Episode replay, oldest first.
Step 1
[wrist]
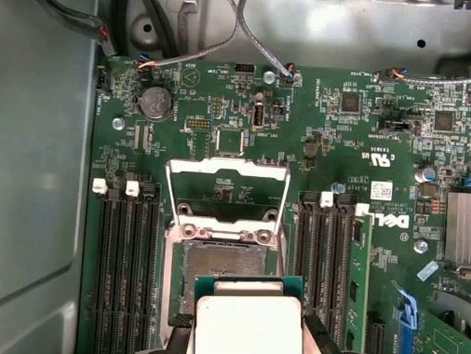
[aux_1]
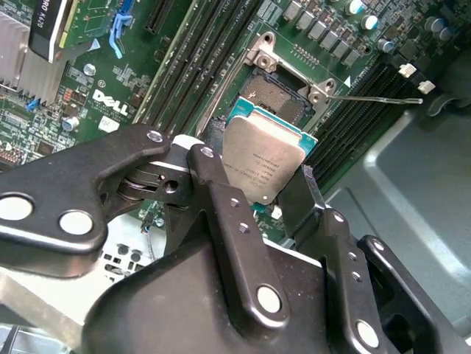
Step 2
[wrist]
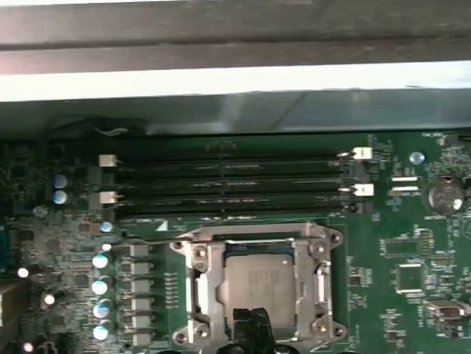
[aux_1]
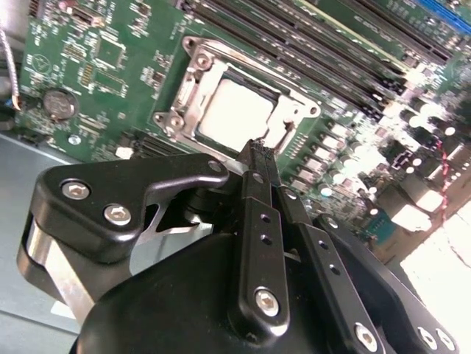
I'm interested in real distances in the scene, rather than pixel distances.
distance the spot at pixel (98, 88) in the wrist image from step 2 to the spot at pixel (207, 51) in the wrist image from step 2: 2.3 centimetres.
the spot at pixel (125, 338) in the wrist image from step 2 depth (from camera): 21.8 centimetres.
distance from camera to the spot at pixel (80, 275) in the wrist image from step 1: 23.5 centimetres.
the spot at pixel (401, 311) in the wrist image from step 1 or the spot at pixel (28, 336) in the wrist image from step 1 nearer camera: The spot at pixel (28, 336) in the wrist image from step 1.
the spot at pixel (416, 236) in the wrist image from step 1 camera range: 23.2 centimetres.
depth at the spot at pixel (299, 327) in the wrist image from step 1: 14.0 centimetres.
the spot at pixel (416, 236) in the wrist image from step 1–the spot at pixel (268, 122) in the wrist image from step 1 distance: 11.6 centimetres.
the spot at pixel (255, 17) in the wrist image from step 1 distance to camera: 25.0 centimetres.
